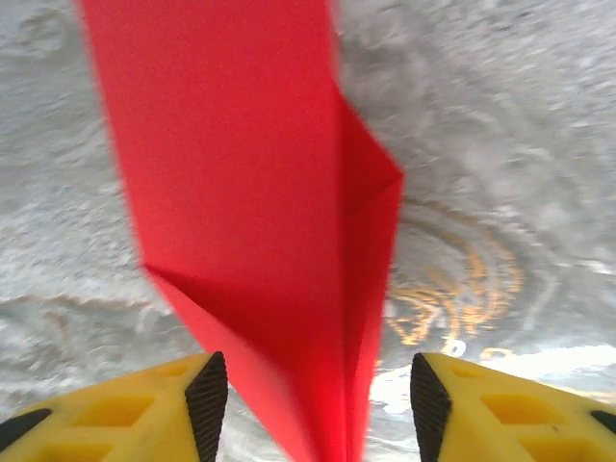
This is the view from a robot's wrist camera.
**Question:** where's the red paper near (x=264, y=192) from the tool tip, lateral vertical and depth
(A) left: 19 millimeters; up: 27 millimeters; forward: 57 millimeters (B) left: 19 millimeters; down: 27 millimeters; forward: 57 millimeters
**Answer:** A

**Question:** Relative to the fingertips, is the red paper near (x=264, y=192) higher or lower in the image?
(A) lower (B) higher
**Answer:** B

